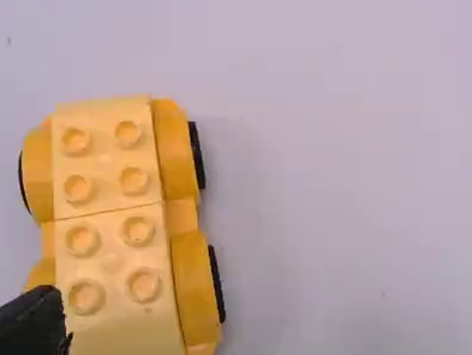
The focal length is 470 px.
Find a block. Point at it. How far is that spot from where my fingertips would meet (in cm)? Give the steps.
Where the fingertips would meet: at (290, 309), depth: about 9.5 cm
Block: at (102, 140), depth: about 15.2 cm
Ahead = object depth - fingertip depth = 15.2 - 9.5 = 5.7 cm
Right of the fingertips: about -6.0 cm
Down from the fingertips: about -3.4 cm
Total distance = sqrt(ahead^2 + right^2 + down^2) = sqrt(5.7^2 + (-6.0)^2 + (-3.4)^2) = 8.9 cm
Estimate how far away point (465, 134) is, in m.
0.216
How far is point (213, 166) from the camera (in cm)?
19.5
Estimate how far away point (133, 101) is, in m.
0.162
